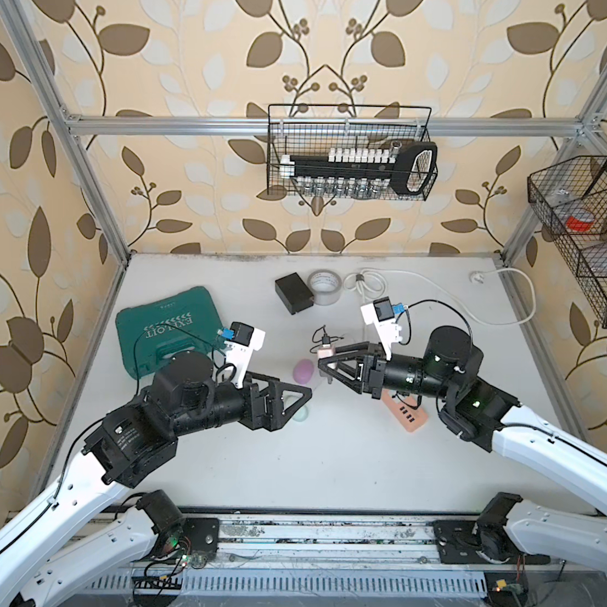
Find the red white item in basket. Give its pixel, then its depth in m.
(578, 224), 0.821 m
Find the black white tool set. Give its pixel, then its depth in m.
(411, 168), 0.849 m
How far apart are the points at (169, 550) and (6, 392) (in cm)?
43.1
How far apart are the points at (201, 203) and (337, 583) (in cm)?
92.5
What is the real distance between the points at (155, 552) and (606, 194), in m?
1.09
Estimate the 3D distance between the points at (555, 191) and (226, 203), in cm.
79.2
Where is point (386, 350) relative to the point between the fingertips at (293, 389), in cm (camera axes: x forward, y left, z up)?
-3.7, -13.9, 6.8
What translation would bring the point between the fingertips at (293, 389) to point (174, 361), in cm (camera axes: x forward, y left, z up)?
-15.1, 14.7, 6.9
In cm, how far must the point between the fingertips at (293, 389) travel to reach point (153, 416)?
22.3
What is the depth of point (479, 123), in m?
0.93
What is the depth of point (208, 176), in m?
1.05
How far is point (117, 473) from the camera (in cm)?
45.3
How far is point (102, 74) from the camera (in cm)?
87.2
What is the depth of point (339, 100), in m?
0.90
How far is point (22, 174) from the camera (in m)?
0.83
